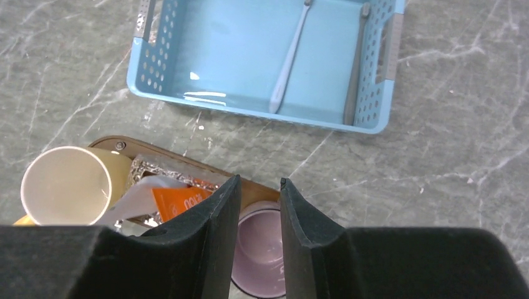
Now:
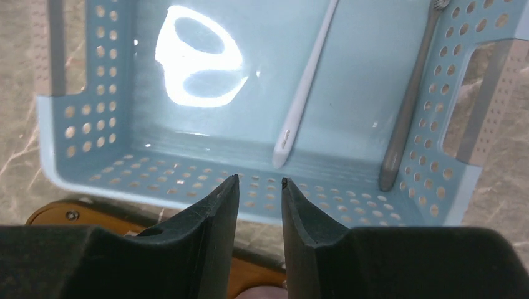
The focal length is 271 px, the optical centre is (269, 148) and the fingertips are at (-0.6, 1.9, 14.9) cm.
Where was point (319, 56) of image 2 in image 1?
[297, 42]
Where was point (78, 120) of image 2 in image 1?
[149, 59]
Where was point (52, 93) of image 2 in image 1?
[143, 37]
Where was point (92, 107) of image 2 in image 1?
[156, 53]
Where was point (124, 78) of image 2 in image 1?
[174, 42]
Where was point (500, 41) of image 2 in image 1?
[391, 17]
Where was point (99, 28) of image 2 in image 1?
[168, 5]
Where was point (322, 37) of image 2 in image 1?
[298, 31]
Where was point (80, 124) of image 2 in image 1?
[150, 61]
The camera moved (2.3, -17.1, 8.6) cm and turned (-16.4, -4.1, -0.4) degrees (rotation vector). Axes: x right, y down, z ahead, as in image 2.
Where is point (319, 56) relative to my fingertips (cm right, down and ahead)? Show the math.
Same point in image 1: (297, 42)
Lens distortion: small
Corrected for the turn = (297, 42) rotated by (16.4, 4.1, 0.4) degrees = (325, -64)
Parallax in y = -64 - 56 = -120 px
Pixels from centre = -64 - 148 = -212 px
Depth = (focal length * move down - pixels from centre * move ahead) / parallax = (271 * (-17.1) - (-212) * 8.6) / (-120) = (-4634.1 - (-1823.2)) / (-120) = -2810.9 / (-120) = 23.4 cm
Right of the camera = (x - centre x) * depth / focal length = (319 - 269) * 23.4 / 271 = 4.3 cm
Down from the camera = (y - centre y) * depth / focal length = (56 - 148) * 23.4 / 271 = -7.9 cm
Offset = (right, down, depth) - fingertips = (4.3, -7.9, 23.4) - (-0.6, 1.9, 14.9) = (4.9, -9.8, 8.5) cm
Would closing now pinch that exact spot? no
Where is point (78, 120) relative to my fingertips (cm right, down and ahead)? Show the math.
Same point in image 1: (149, 59)
Lens distortion: small
Corrected for the turn = (149, 59) rotated by (16.4, 4.1, 0.4) degrees = (157, -35)
Parallax in y = -35 - 120 = -155 px
Pixels from centre = -35 - 148 = -183 px
Depth = (focal length * move down - pixels from centre * move ahead) / parallax = (271 * (-17.1) - (-183) * 8.6) / (-155) = (-4634.1 - (-1573.8)) / (-155) = -3060.3 / (-155) = 19.7 cm
Right of the camera = (x - centre x) * depth / focal length = (78 - 269) * 19.7 / 271 = -13.9 cm
Down from the camera = (y - centre y) * depth / focal length = (120 - 148) * 19.7 / 271 = -2.0 cm
Offset = (right, down, depth) - fingertips = (-13.9, -2.0, 19.7) - (-0.6, 1.9, 14.9) = (-13.3, -3.9, 4.8) cm
Would closing now pinch that exact spot? no
